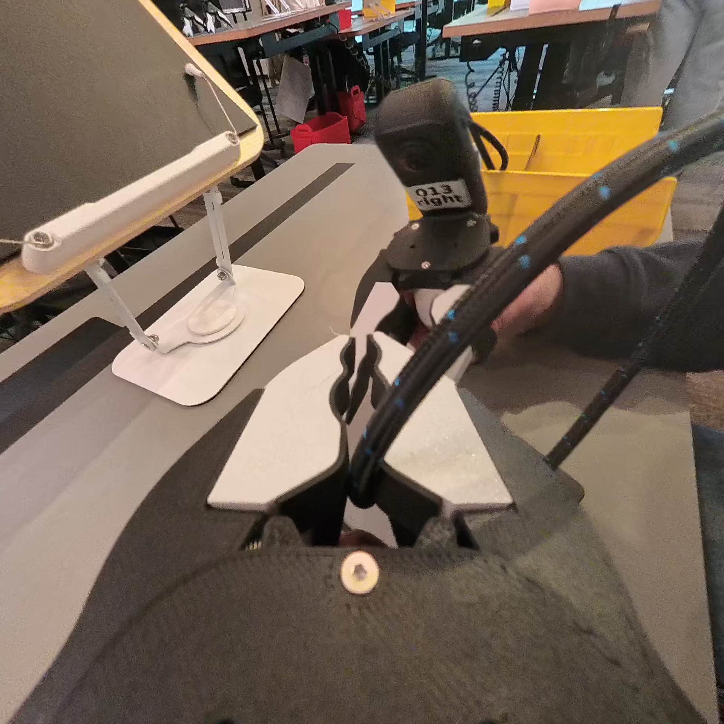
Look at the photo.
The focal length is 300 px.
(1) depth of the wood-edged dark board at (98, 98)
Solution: 252 mm
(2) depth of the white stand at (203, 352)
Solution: 365 mm
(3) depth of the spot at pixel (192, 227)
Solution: 592 mm
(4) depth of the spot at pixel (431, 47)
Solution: 4946 mm
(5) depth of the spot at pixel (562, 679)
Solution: 39 mm
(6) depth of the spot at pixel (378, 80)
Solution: 3358 mm
